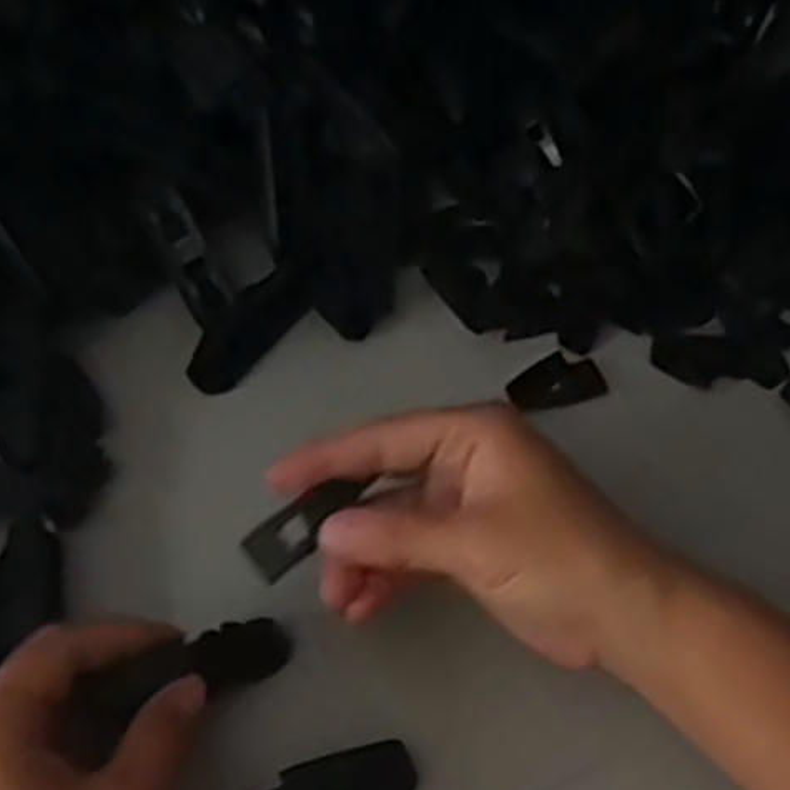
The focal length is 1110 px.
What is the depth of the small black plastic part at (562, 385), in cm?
46.3
